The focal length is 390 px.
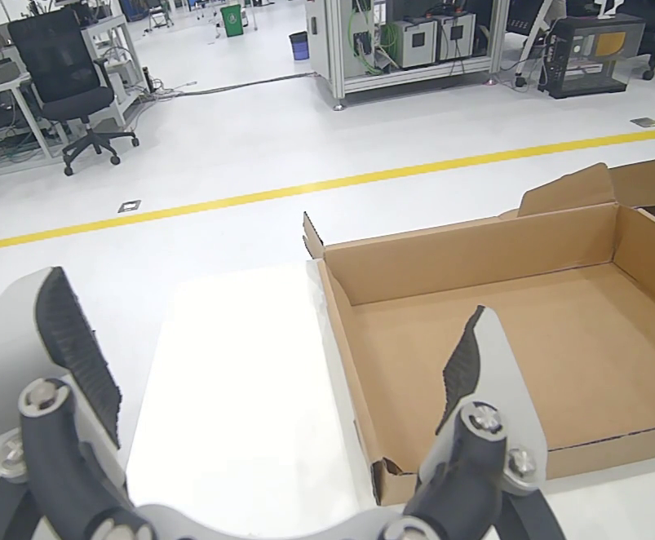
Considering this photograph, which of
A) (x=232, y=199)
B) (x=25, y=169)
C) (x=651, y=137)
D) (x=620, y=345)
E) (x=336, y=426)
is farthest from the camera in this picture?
(x=25, y=169)

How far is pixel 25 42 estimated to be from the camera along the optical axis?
2.314 m

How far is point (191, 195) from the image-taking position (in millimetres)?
2232

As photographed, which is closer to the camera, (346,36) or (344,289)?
(344,289)

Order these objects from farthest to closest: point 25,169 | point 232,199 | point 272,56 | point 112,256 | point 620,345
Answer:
point 272,56, point 25,169, point 232,199, point 112,256, point 620,345

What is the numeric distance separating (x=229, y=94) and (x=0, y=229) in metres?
2.384

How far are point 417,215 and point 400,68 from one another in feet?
5.855

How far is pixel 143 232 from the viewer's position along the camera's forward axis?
1.923 metres

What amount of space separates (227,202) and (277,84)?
6.976ft

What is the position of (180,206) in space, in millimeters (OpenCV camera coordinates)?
(-828, -362, 2136)

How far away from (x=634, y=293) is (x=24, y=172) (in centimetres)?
372.9

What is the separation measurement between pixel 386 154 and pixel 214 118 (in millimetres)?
1632

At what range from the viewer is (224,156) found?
261.5 centimetres

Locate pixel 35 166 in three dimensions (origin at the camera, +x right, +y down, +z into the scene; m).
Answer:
(-2.393, -0.868, 2.879)

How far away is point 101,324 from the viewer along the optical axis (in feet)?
4.730

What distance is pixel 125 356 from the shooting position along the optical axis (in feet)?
4.291

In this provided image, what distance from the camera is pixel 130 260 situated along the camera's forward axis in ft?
5.778

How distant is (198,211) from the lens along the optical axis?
205.3 centimetres

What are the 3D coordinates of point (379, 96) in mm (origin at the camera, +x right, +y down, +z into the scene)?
(399, -1342, 3153)

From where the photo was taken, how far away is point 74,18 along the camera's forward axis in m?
2.319

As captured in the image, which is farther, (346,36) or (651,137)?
(346,36)

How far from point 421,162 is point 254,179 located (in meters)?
0.954

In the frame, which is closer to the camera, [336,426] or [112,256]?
[336,426]
